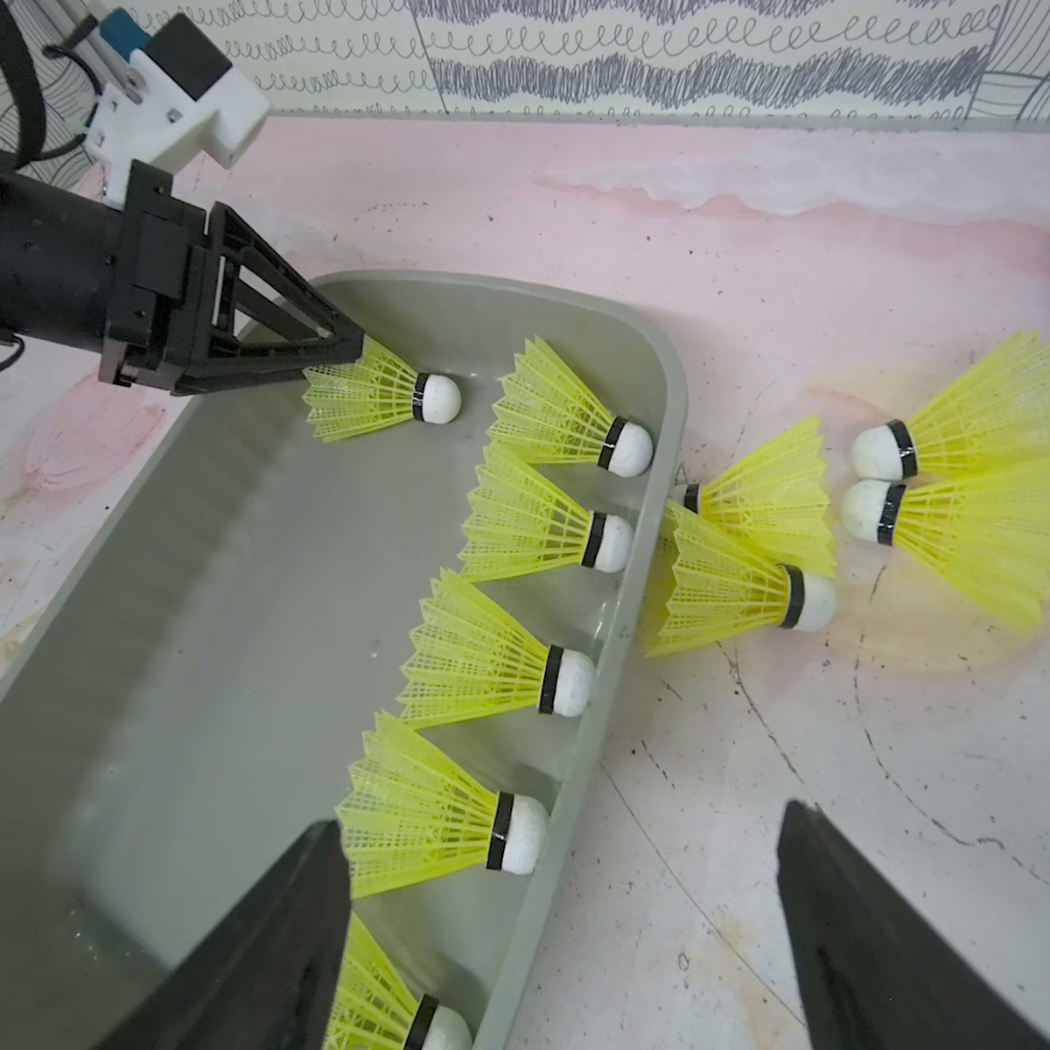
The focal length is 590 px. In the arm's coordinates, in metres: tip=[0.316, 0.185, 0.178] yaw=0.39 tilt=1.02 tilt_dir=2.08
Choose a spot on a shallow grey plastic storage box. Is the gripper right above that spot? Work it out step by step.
Shallow grey plastic storage box: pixel (160, 745)
Where the gripper would land: (635, 877)
Offset right in the picture ≈ -0.234 m
Offset up in the picture ≈ 0.051 m
Picture right, in the arm's axes = (cos(yaw), sin(yaw)) = (cos(0.39), sin(0.39)) = (0.925, 0.380)
Picture up, in the arm's axes = (-sin(yaw), cos(yaw)) = (-0.380, 0.925)
Move = offset right × picture right + offset up × picture up = -0.234 × (0.925, 0.380) + 0.051 × (-0.380, 0.925) = (-0.236, -0.042) m
Goal = tip + move = (0.316, 0.185) + (-0.236, -0.042) = (0.080, 0.143) m
Length of the move = √((-0.236)² + (-0.042)²) = 0.240 m
Lined up (within 0.02 m)? 0.240 ≥ 0.02, so no
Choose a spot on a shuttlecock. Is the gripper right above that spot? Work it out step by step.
Shuttlecock: pixel (557, 424)
Where the gripper would land: (635, 877)
Offset right in the picture ≈ -0.024 m
Offset up in the picture ≈ 0.175 m
Picture right, in the arm's axes = (cos(yaw), sin(yaw)) = (cos(0.39), sin(0.39)) = (0.925, 0.380)
Picture up, in the arm's axes = (-sin(yaw), cos(yaw)) = (-0.380, 0.925)
Move = offset right × picture right + offset up × picture up = -0.024 × (0.925, 0.380) + 0.175 × (-0.380, 0.925) = (-0.089, 0.153) m
Goal = tip + move = (0.316, 0.185) + (-0.089, 0.153) = (0.227, 0.338) m
Length of the move = √((-0.089)² + 0.153²) = 0.177 m
Lined up (within 0.02 m)? 0.177 ≥ 0.02, so no
